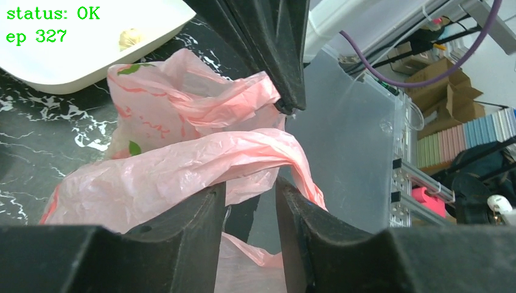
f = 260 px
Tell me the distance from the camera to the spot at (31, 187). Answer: 37.1cm.
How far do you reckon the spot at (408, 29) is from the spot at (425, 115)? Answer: 209.5cm.
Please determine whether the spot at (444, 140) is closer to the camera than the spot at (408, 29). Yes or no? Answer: No.
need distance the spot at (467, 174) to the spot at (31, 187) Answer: 164.5cm.
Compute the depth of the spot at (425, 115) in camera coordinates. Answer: 241.3cm.
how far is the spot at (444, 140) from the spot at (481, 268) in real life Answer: 256.7cm.
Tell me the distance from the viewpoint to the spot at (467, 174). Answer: 127.7cm.
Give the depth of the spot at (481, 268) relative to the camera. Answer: 3.0cm.
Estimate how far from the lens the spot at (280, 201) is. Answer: 12.2cm.
